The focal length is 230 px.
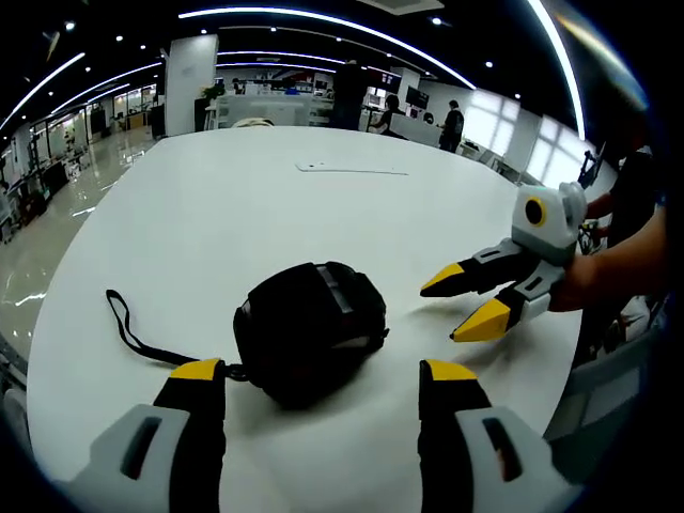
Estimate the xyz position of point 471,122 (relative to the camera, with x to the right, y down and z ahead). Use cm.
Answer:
(384.4, -381.2, 446.4)

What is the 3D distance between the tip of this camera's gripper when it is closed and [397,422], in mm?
72

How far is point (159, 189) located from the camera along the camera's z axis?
1.021 ft

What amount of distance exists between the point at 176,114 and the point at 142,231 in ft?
16.64

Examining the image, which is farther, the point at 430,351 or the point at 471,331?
the point at 430,351

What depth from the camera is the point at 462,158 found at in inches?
48.75

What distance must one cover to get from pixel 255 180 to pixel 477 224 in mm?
453

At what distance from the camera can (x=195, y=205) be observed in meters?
0.28

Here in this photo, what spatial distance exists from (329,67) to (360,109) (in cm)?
393.9

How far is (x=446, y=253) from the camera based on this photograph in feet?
0.97

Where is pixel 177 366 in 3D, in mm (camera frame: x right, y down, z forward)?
(-117, 80, 127)

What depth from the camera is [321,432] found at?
0.381ft

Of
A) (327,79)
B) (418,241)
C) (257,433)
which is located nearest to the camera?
(257,433)

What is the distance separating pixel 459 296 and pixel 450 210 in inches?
10.55

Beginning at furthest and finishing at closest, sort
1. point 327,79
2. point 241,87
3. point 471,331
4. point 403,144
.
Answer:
point 327,79 → point 241,87 → point 403,144 → point 471,331

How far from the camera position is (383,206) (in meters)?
0.37

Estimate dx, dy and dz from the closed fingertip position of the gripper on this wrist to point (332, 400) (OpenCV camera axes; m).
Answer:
(-0.003, 0.039, 0.020)

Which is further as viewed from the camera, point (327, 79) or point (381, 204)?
point (327, 79)

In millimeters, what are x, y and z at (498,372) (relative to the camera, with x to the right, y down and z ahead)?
(167, 113, 159)

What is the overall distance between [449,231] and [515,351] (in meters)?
0.23

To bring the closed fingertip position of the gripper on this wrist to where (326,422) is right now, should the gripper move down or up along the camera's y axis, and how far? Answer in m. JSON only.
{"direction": "down", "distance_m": 0.050}

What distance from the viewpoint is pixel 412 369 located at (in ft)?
0.53

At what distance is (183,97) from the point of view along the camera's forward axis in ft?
9.58

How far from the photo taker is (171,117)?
303.3 cm

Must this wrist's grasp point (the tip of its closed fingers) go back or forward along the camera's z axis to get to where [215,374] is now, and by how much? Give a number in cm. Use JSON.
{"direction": "back", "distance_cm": 3.3}

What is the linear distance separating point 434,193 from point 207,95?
348.0cm

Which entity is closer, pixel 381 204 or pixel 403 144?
pixel 381 204
